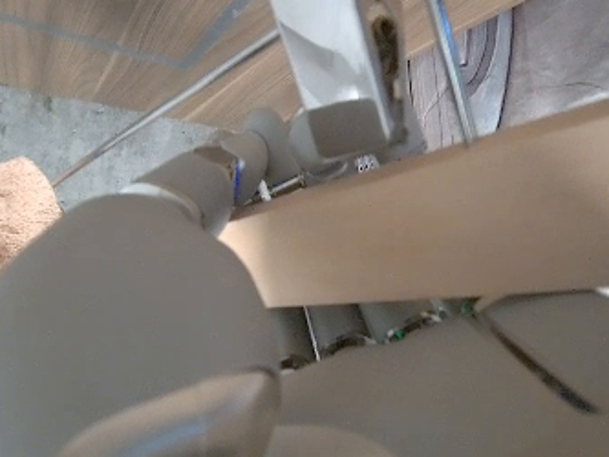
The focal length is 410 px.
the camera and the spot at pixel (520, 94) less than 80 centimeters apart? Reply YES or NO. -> YES
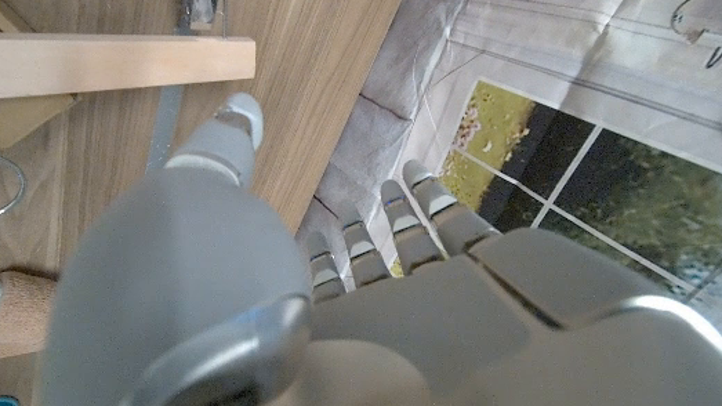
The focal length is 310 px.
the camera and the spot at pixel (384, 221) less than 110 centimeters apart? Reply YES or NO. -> YES
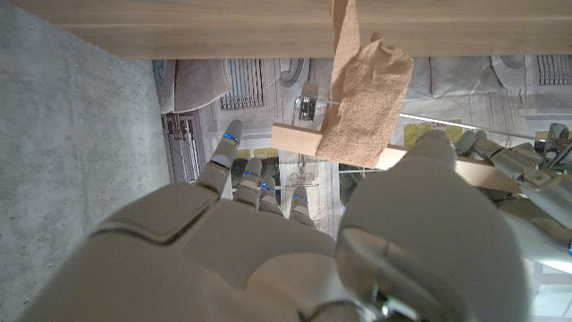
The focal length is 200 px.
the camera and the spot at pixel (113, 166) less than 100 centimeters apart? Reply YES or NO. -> YES
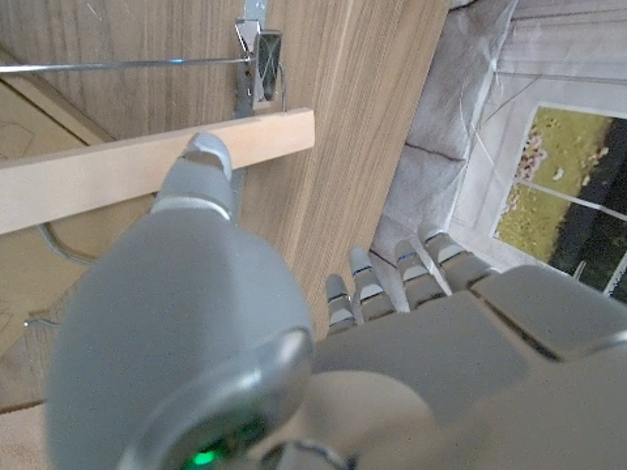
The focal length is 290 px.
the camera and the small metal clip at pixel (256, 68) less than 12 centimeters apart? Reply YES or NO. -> NO
